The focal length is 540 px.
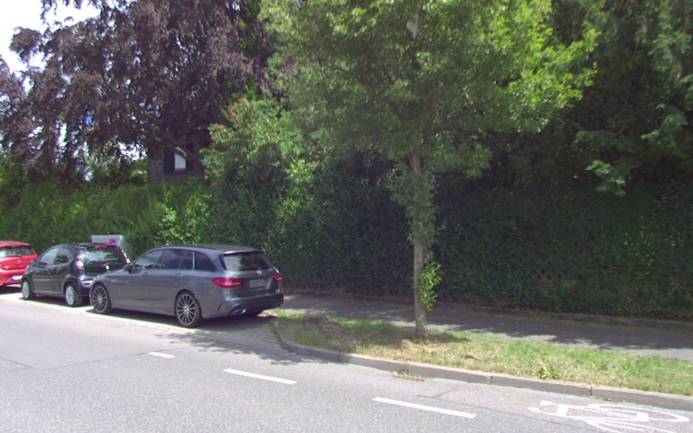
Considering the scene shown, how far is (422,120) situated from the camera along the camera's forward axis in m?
7.31

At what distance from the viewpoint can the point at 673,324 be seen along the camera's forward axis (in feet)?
29.0

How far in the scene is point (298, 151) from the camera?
13.6 metres

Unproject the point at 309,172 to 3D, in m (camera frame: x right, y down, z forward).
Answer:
(-0.95, -1.08, 13.79)

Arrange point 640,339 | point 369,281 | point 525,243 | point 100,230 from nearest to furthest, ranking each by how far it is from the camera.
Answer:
point 640,339 < point 525,243 < point 369,281 < point 100,230

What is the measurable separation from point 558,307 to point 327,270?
5.20 metres

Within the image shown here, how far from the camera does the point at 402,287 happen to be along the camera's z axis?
11.9 metres

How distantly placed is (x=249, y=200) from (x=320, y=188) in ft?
7.84

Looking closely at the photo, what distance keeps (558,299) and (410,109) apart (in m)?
4.49

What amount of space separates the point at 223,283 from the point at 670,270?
282 inches

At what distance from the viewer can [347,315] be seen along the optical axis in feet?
34.6

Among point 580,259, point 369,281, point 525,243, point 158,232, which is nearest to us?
point 580,259

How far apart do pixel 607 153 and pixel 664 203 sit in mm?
1136

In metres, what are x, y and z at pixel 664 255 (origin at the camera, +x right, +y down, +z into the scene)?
(5.01, 0.60, 9.05)

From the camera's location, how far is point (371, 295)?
484 inches

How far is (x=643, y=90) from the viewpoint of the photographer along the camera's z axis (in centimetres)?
837

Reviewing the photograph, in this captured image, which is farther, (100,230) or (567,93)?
(100,230)

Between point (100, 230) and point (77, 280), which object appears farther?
point (100, 230)

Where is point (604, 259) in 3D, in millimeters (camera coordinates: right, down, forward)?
(4288, 704, 9466)

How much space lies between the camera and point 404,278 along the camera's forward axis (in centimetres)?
1174

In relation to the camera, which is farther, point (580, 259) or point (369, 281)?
point (369, 281)

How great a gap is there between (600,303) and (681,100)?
3.34 metres

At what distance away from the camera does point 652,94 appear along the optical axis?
7.90 meters
